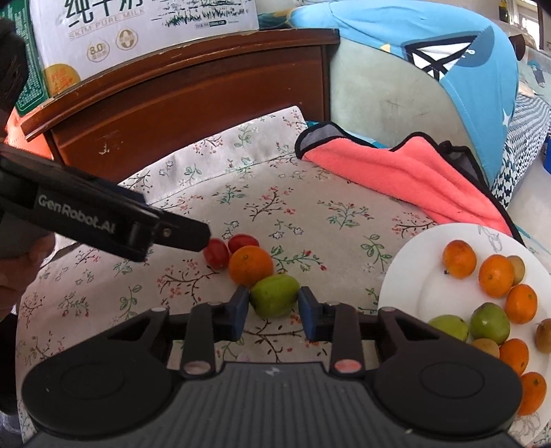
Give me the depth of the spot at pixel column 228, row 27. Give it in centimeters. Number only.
30.5

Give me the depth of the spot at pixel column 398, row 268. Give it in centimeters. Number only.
17.3

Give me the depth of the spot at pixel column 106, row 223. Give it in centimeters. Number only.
8.1

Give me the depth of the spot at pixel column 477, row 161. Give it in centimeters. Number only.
23.8

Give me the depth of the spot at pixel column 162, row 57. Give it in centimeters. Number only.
23.5

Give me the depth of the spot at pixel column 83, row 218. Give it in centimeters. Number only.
7.5

